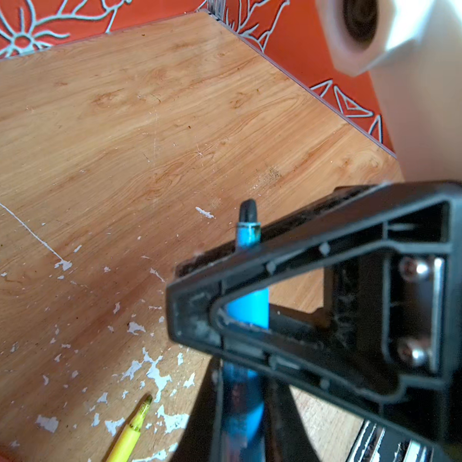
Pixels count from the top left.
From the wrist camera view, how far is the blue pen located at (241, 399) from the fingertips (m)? 0.012 m
